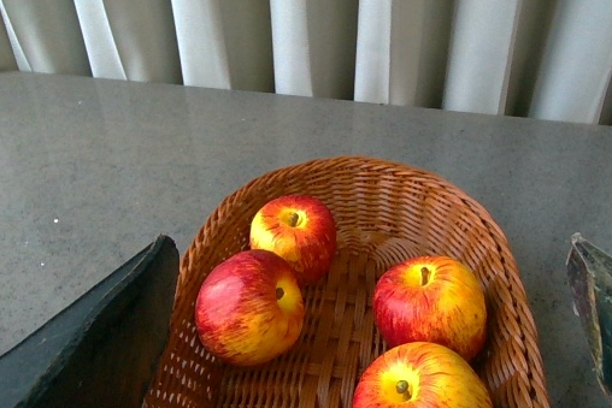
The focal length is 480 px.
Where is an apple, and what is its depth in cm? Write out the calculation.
Location: (248, 307)
Edge pixels: (230, 256), (265, 361)
Apparent size = √((265 - 230)² + (361 - 256)²) = 111 px
Physical size ≈ 6.9 cm
Depth = focal length · physical size / apparent size = 480 · 6.9 / 111 = 29.8 cm
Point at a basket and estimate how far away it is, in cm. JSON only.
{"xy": [399, 212], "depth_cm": 44.2}
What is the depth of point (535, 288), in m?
0.412
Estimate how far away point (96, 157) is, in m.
0.590
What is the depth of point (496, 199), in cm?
51.7
